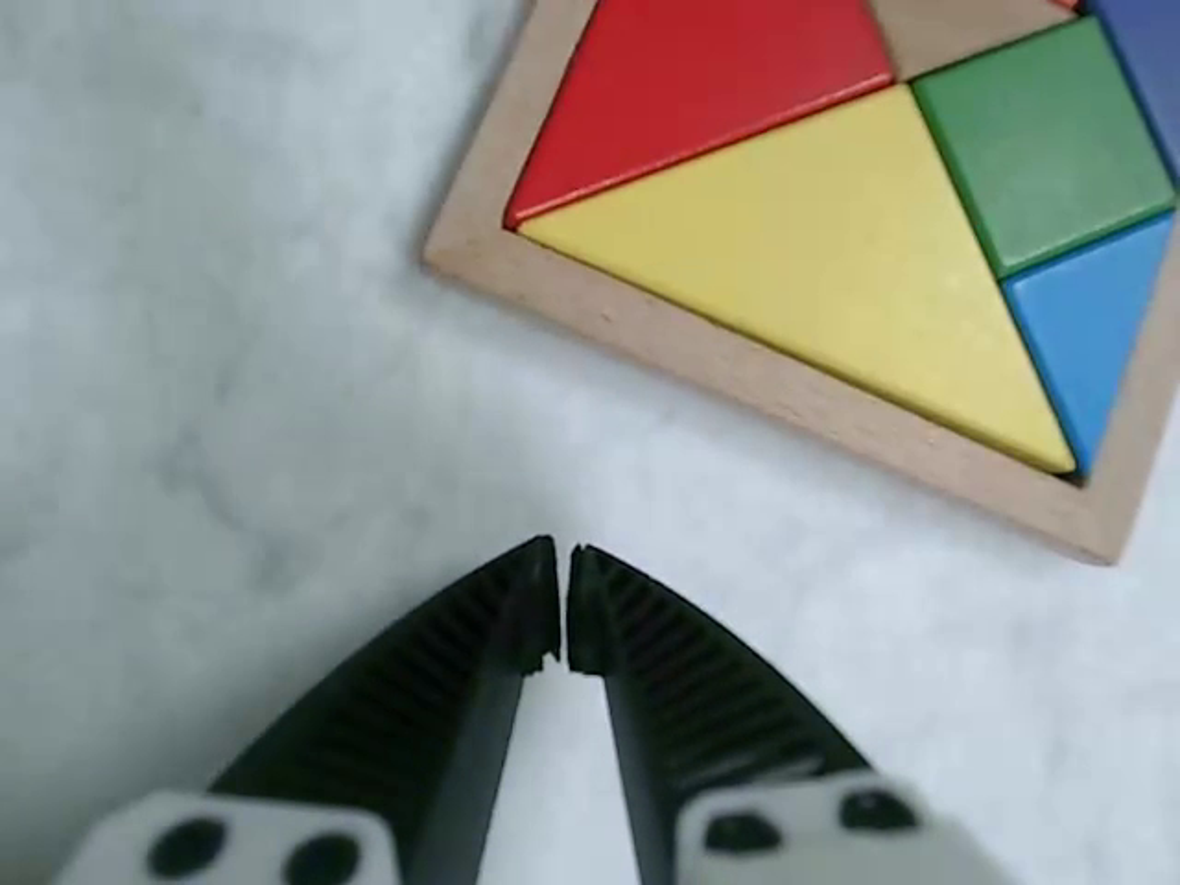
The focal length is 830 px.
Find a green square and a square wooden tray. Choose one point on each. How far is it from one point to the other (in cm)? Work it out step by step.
Green square: at (1042, 133), depth ≈ 14.7 cm
Square wooden tray: at (1088, 520), depth ≈ 14.1 cm
Offset across the image ≈ 6.7 cm
Depth offset = 14.7 - 14.1 = 0.6 cm
Total distance = sqrt(offset across the image^2 + depth offset^2) = sqrt(6.7^2 + 0.6^2) = 6.7 cm
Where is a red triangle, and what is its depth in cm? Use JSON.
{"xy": [673, 82], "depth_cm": 14.5}
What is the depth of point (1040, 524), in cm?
14.0
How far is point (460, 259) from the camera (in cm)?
14.1
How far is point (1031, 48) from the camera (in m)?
0.15
